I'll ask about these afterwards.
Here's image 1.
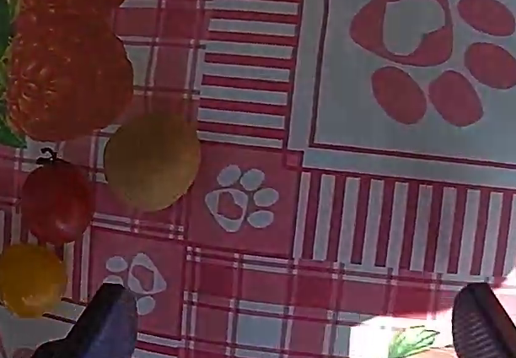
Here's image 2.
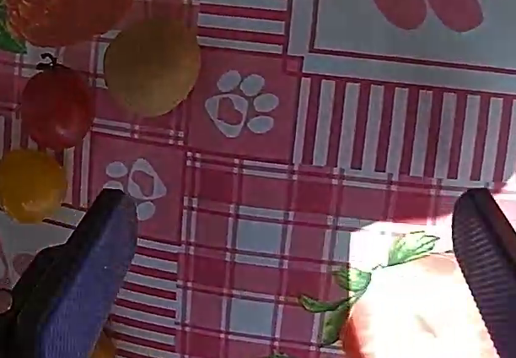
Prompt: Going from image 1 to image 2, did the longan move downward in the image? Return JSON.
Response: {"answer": "no"}

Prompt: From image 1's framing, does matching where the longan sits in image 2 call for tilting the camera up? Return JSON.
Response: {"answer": "no"}

